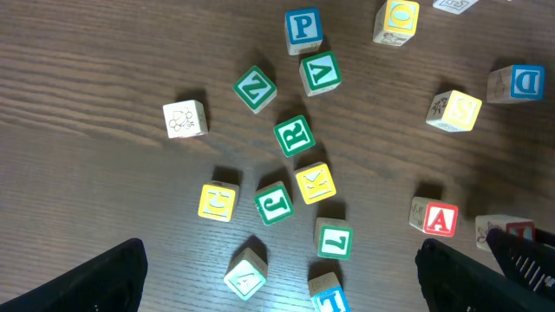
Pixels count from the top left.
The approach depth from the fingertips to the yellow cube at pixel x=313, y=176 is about fifteen centimetres.
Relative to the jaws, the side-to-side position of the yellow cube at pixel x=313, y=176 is three centimetres right.
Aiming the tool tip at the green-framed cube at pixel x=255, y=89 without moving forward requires two centimetres left and one centimetre up.
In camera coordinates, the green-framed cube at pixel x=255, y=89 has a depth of twenty-five centimetres.
